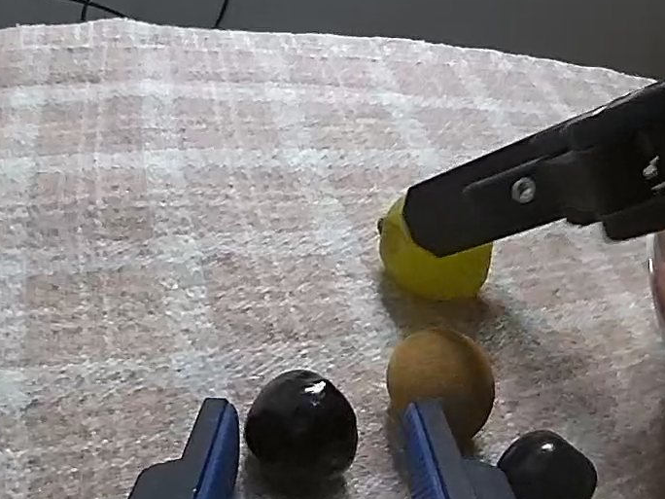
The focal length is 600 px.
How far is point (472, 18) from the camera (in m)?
0.615
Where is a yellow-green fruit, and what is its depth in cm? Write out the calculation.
Pixel: (428, 275)
Edges: (379, 230), (482, 285)
Span in the image = sqrt((482 - 379)**2 + (285 - 230)**2) = 117 px
Actual span ~ 3.3 cm
Distance from the camera = focal length * actual span / span in the image = 600 * 3.3 / 117 = 16.9 cm
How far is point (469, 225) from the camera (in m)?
0.131
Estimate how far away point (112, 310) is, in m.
0.146
